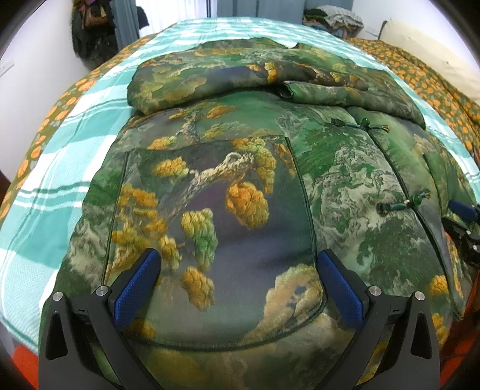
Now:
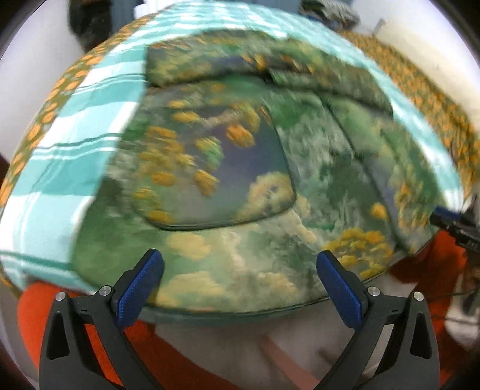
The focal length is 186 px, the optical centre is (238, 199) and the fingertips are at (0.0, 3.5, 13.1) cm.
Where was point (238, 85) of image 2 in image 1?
[245, 105]
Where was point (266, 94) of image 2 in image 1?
[284, 116]
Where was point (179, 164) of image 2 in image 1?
[163, 256]
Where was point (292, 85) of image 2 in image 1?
[316, 100]
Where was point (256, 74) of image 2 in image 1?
[267, 87]
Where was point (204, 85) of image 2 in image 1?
[200, 108]
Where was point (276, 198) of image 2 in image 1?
[301, 305]
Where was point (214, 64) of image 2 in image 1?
[211, 78]
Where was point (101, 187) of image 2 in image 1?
[69, 262]
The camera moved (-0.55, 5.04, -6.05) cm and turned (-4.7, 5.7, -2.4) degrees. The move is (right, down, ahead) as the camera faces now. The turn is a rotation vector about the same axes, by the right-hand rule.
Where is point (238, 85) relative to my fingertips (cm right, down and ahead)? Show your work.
In image 1: (245, 105)
Lens distortion: too large to triangulate
Estimated depth: about 23.0 cm
Right of the camera: about 0.1 cm
Down from the camera: about -16.5 cm
From the fingertips = (right, down, depth) - fingertips = (0.1, -16.5, 23.0) - (0.0, 3.5, 13.1) = (0.1, -20.0, 9.9) cm
Between the fingers? no
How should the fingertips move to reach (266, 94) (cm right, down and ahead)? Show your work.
In image 1: (284, 116)
Lens distortion: too large to triangulate
Estimated depth: about 22.5 cm
Right of the camera: about 3.9 cm
Down from the camera: about -14.6 cm
From the fingertips = (right, down, depth) - fingertips = (3.9, -14.6, 22.5) - (0.0, 3.5, 13.1) = (3.9, -18.1, 9.4) cm
Between the fingers? no
